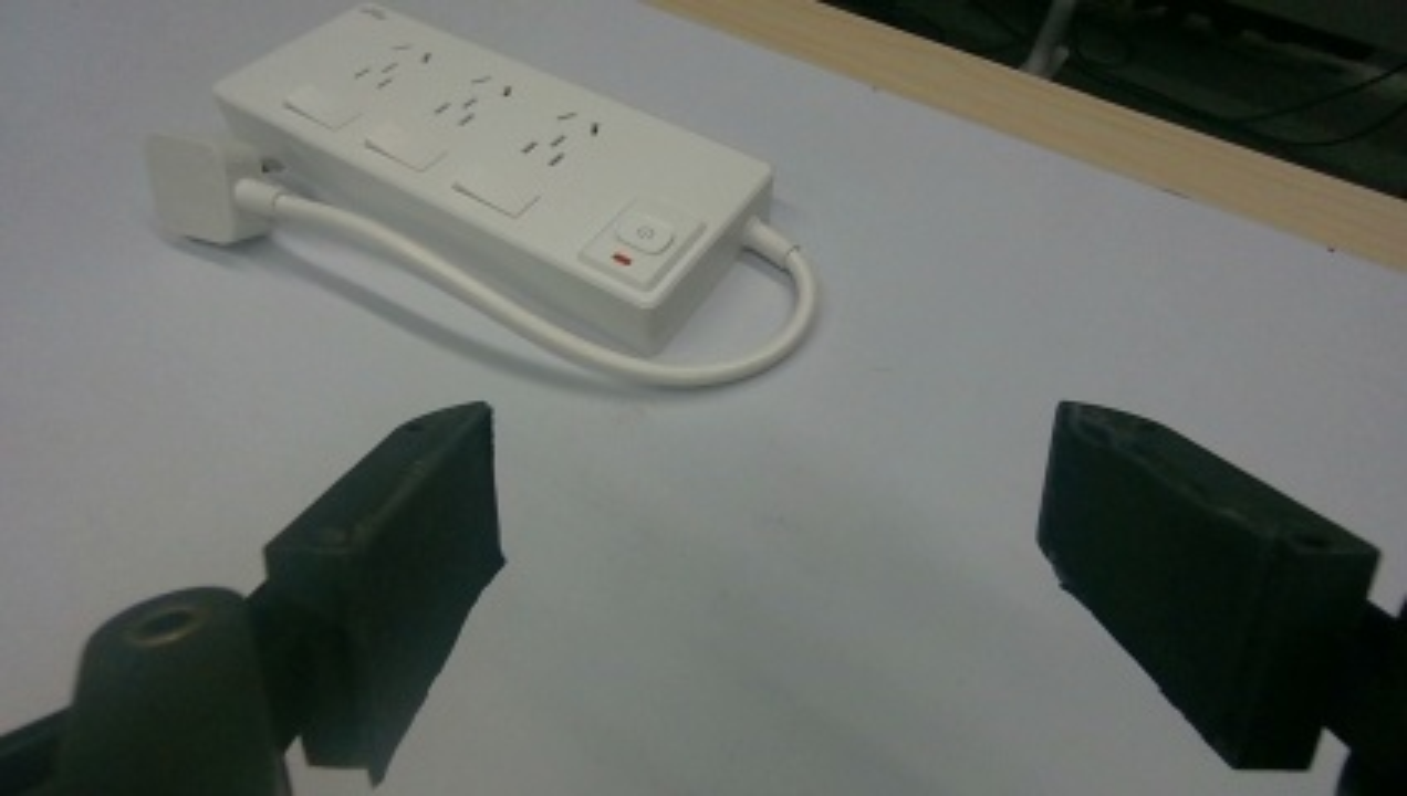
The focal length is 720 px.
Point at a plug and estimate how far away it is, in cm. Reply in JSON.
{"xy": [197, 164], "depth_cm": 24.7}
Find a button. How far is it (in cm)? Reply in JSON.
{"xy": [310, 101], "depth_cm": 28.1}
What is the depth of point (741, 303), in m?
0.263
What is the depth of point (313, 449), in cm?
22.2
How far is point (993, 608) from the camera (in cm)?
20.0
